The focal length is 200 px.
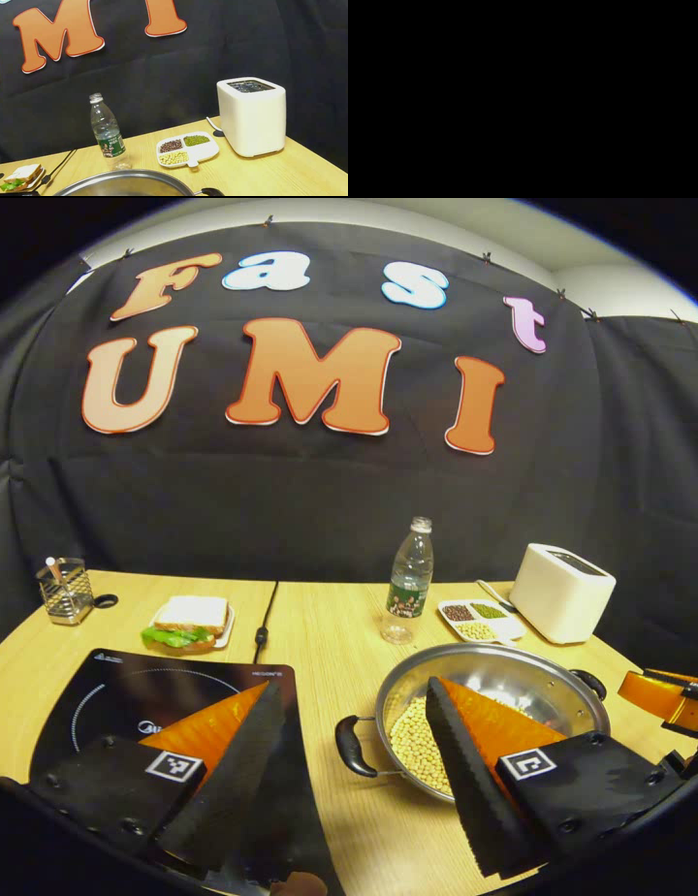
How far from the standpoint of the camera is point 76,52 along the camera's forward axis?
64.5 cm

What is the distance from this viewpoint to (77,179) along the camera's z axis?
424mm

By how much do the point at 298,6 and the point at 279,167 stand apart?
81.2 centimetres

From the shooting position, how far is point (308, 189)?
23.9 centimetres

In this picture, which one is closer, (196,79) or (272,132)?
(272,132)

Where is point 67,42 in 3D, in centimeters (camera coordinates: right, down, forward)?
(-38.8, -24.8, 62.9)

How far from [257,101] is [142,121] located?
0.490 m

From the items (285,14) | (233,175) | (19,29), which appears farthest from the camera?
(285,14)

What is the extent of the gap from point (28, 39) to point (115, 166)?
649 millimetres

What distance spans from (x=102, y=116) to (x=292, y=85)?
84.9 cm

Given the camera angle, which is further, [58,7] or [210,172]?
[58,7]

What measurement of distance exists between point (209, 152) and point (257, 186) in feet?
0.523

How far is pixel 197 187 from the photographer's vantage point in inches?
12.95

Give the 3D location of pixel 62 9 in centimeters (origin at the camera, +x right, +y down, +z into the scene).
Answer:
(-41.7, -40.8, 59.8)

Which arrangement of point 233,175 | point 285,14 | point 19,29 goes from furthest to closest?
point 285,14, point 19,29, point 233,175

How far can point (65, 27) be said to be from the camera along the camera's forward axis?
61.6 cm

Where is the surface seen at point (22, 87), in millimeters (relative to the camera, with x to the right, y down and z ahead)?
(-592, -69, 608)

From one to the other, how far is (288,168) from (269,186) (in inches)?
2.78

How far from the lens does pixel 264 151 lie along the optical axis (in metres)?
0.371

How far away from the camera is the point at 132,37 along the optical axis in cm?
68.2

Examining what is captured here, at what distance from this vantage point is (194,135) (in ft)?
1.782

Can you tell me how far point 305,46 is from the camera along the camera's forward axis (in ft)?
2.302

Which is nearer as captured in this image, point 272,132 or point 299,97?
point 272,132
